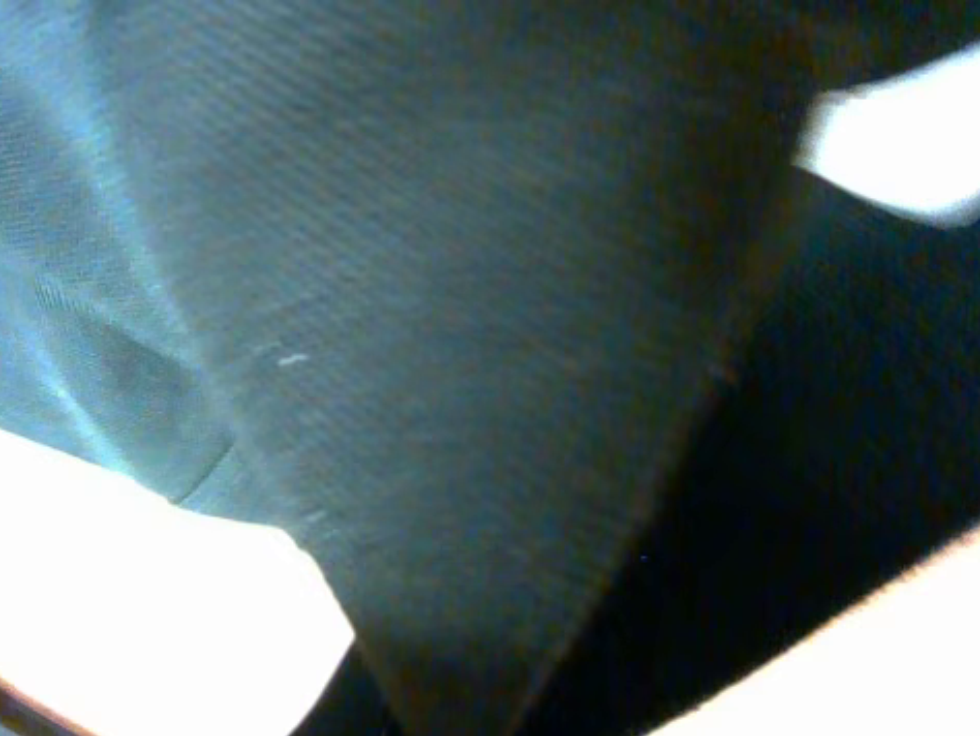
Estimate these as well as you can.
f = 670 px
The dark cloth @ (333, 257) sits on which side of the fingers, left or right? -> Left, I think.
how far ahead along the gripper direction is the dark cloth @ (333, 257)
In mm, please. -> Around 15 millimeters forward.
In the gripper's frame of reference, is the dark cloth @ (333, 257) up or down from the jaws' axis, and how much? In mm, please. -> It's 48 millimeters up.
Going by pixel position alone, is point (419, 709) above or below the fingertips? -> In the image, point (419, 709) is below the fingertips.
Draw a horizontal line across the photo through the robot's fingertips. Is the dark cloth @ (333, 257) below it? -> No.
